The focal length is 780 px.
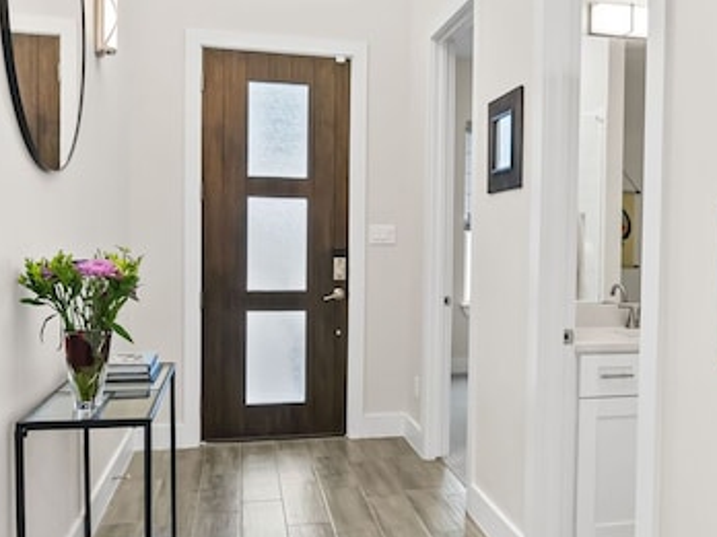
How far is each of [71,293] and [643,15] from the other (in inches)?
108

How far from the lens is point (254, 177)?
449cm

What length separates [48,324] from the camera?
2.56m

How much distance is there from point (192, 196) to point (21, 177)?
85.6 inches

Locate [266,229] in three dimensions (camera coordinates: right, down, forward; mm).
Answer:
(-510, -225, 4513)

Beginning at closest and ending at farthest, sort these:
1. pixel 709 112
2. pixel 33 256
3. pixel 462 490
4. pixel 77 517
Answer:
pixel 709 112 < pixel 33 256 < pixel 77 517 < pixel 462 490

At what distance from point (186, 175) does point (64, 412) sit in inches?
91.8

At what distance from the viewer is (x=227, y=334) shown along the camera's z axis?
4502 mm

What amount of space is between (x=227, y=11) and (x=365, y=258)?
5.21 ft

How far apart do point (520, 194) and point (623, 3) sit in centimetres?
138

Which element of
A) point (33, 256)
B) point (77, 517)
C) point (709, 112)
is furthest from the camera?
point (77, 517)

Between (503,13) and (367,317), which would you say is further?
(367,317)

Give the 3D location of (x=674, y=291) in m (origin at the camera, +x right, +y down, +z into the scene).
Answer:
(0.74, 0.05, 1.75)

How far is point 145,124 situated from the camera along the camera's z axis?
436 centimetres

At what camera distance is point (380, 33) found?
457 cm

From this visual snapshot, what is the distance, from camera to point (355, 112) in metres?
4.54

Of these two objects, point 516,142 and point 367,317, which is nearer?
point 516,142

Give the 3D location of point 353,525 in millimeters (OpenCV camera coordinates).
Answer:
(-13, 1050, 3202)

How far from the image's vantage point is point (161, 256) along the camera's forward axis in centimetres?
439

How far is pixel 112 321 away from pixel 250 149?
2.40 m

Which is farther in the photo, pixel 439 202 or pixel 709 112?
pixel 439 202

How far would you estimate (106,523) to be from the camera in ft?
11.0

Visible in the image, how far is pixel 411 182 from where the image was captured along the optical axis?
14.9 feet
